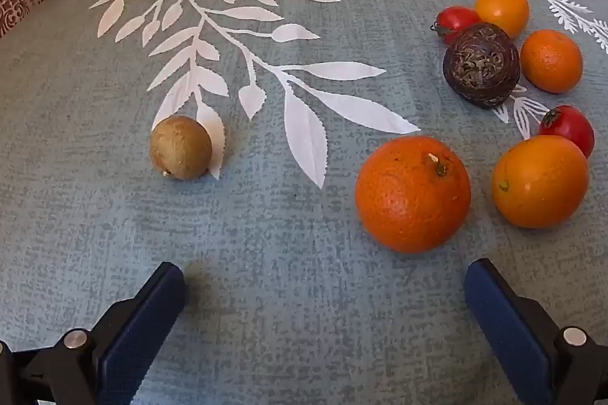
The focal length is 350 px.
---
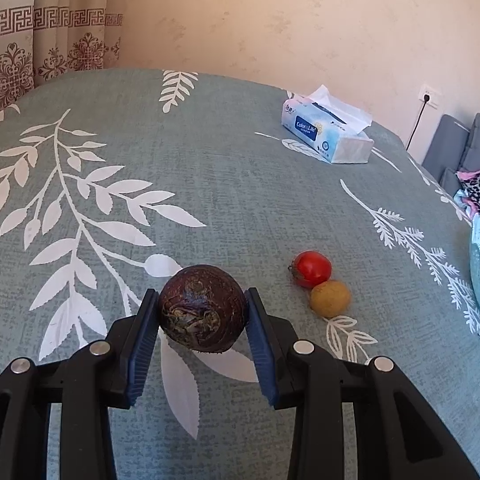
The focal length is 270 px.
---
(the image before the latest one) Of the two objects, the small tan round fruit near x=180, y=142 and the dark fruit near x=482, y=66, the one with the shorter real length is the small tan round fruit.
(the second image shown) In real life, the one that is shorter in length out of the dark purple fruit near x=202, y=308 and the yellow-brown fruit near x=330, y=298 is the yellow-brown fruit.
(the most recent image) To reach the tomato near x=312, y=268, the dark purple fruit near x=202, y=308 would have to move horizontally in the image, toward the right.
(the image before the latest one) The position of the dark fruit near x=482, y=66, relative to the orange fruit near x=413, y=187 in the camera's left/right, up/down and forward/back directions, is 0.047 m to the right, 0.052 m up and 0.044 m forward.
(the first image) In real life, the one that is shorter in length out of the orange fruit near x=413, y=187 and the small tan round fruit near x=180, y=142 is the small tan round fruit.
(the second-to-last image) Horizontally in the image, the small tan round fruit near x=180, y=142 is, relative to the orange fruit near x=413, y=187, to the left.
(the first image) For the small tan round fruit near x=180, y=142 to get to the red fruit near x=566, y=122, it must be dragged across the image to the right.
